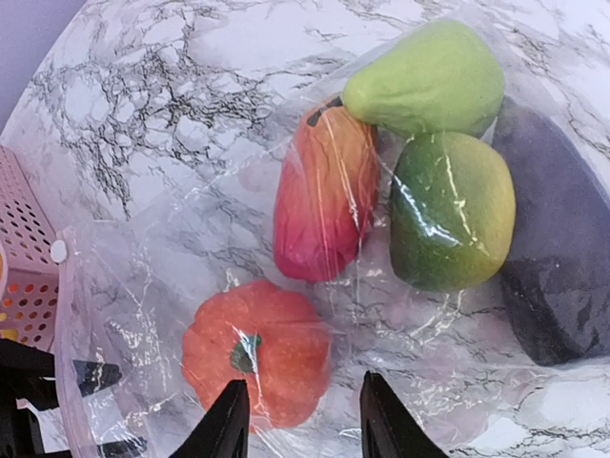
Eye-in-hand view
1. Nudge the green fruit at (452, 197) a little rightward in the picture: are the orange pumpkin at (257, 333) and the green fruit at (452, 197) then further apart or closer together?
Further apart
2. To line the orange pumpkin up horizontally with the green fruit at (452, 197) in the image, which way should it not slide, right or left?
Left
